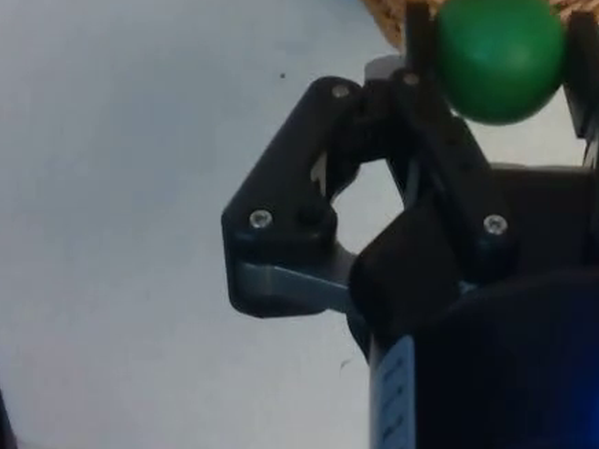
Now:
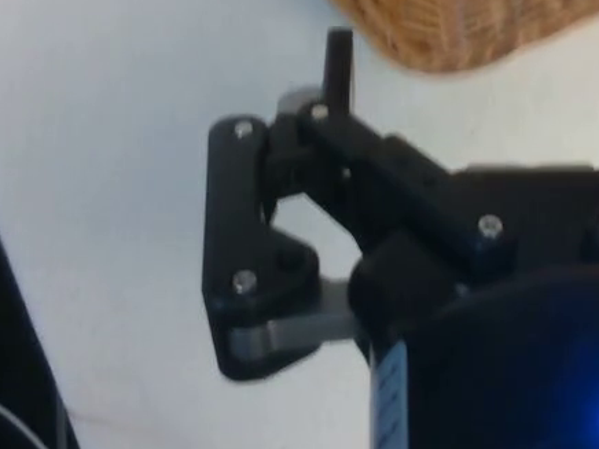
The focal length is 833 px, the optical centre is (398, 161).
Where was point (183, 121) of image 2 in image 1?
[161, 96]
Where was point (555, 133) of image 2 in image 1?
[541, 129]
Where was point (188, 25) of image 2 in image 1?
out of view
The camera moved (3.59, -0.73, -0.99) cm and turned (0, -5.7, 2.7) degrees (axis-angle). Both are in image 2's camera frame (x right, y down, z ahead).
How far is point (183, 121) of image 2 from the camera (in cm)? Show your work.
Match in image 1: (161, 96)
Lens distortion: small
Without the rotation = (161, 96) rotated by (0, 5.7, -2.7) degrees = (246, 107)
Disparity in x = 246 − 183 = 63 px
Pixels from centre = 246 − 398 = -152 px
Depth = (focal length × move right − pixels from centre × move ahead) / disparity = (833 × 3.59 − (-152) × (-0.99)) / 63 = (2990.47 − 150.48) / 63 = 2839.99 / 63 = 45.1 cm
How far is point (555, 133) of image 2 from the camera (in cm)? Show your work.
Match in image 1: (541, 129)
Lens distortion: small
Without the rotation = (541, 129) rotated by (0, 5.7, -2.7) degrees = (626, 119)
Disparity in x = 626 − 555 = 71 px
Pixels from centre = 626 − 398 = 228 px
Depth = (focal length × move right − pixels from centre × move ahead) / disparity = (833 × 3.59 − 228 × (-0.99)) / 71 = (2990.47 − (-225.72)) / 71 = 3216.19 / 71 = 45.3 cm
